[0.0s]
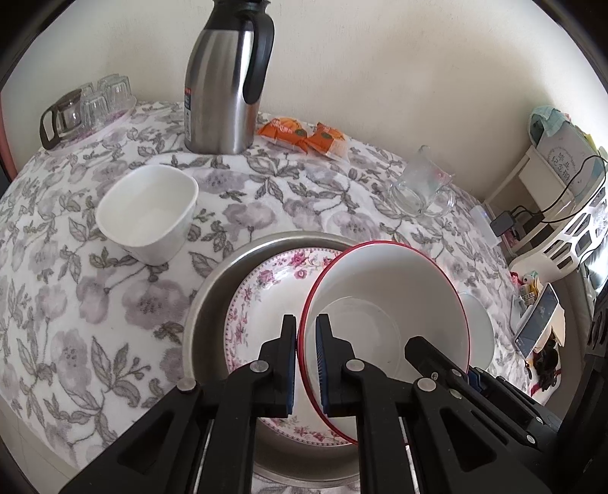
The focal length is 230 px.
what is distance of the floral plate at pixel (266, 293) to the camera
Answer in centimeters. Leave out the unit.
20.9
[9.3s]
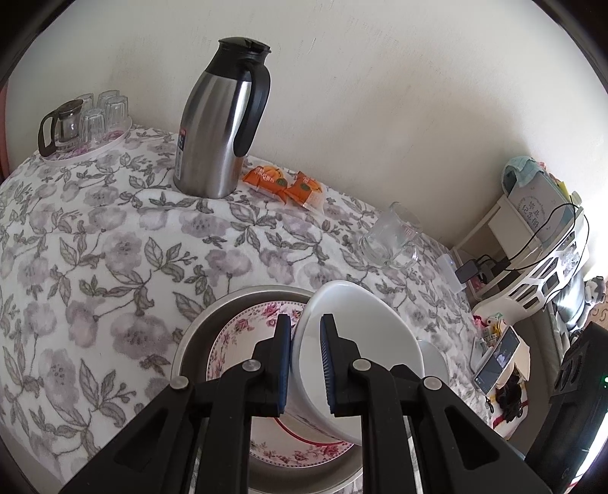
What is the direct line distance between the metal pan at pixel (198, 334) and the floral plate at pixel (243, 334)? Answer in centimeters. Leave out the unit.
5.3
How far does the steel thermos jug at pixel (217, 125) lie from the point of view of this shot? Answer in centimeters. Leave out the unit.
28.1
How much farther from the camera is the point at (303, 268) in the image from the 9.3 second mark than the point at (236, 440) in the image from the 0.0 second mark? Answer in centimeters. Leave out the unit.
32.6
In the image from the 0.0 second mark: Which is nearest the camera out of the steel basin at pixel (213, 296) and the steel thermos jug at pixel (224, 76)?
steel basin
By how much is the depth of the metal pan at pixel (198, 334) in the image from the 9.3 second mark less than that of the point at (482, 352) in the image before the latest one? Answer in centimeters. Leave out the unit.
4.5
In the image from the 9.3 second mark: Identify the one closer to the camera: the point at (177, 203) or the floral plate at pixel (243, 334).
floral plate at pixel (243, 334)
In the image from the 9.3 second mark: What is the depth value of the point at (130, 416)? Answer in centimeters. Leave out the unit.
15.0
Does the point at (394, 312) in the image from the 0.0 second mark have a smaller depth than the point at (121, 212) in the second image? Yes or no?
Yes.
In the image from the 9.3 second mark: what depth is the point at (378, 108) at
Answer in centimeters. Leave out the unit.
43.9
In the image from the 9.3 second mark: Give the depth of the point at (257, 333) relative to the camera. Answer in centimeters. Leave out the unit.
24.4
